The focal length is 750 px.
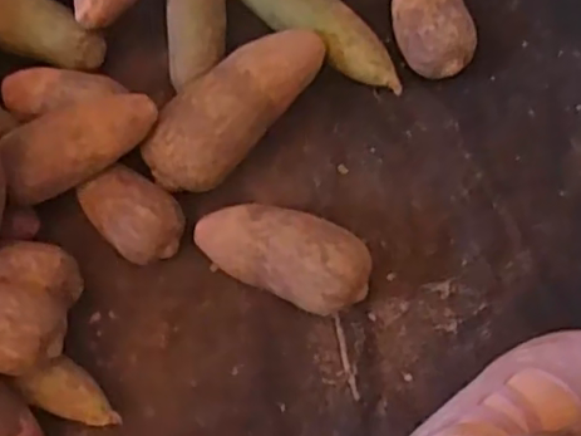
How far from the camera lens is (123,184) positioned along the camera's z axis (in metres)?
0.649

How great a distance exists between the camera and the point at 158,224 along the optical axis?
0.647 meters

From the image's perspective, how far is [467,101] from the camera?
2.379 ft

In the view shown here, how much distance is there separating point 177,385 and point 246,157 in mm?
216

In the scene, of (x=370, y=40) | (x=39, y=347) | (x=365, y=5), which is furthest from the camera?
(x=365, y=5)

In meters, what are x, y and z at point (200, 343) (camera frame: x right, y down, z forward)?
(-0.080, 0.111, 0.667)

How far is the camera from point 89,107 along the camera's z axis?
634 mm

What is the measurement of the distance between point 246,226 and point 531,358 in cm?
26.1

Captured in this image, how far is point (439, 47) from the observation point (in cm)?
68.8

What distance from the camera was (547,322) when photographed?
0.666 metres

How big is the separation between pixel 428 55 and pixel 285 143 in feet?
0.514

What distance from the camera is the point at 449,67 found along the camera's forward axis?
69.8 cm

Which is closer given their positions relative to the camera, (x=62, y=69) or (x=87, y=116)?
(x=87, y=116)

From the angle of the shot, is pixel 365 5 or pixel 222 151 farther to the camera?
pixel 365 5

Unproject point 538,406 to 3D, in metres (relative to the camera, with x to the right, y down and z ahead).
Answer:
(0.193, 0.146, 0.578)

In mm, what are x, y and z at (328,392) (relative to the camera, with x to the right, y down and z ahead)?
(33, 151, 650)

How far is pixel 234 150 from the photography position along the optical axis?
2.205 ft

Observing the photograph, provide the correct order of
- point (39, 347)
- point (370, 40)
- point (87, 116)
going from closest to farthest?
point (39, 347) < point (87, 116) < point (370, 40)

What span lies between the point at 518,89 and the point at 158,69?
35.0cm

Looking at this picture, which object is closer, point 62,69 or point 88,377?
point 88,377

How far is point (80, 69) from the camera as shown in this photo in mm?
718

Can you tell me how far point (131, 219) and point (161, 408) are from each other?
0.164 m

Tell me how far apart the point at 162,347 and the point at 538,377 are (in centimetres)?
32.2
